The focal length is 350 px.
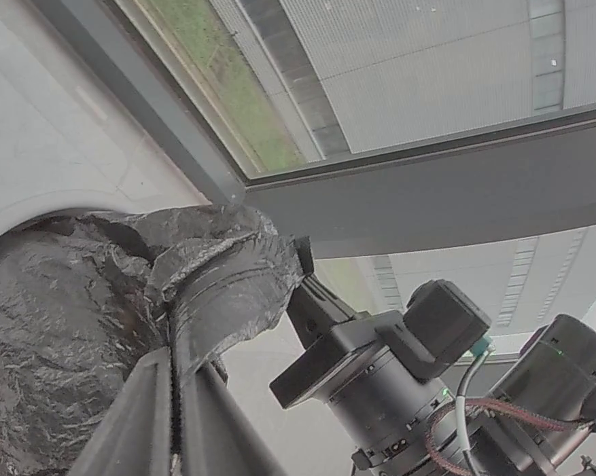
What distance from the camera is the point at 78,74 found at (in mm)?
391

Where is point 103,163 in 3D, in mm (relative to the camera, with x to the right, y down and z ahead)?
(-274, -103, 443)

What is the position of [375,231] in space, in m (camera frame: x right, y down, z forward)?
(0.127, -0.009, 0.602)

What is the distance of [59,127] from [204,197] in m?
0.336

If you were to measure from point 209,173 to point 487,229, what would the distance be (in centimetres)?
46.9

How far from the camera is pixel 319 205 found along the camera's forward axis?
26.32 inches

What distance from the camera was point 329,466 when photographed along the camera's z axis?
4.834 feet

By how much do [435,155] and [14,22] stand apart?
0.690 meters

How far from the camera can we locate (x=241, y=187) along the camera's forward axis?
72.5 centimetres

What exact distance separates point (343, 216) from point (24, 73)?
54.8cm

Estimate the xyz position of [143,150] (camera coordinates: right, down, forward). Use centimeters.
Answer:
(-24.6, -14.0, 51.9)

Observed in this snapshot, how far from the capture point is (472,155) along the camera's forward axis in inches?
23.51

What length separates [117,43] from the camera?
1.346 ft

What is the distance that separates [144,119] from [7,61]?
23.4 centimetres

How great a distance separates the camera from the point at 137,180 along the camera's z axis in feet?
1.667

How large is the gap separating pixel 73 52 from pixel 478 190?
65.3 centimetres

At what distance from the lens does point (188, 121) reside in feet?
1.842

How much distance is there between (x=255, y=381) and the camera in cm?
88.2
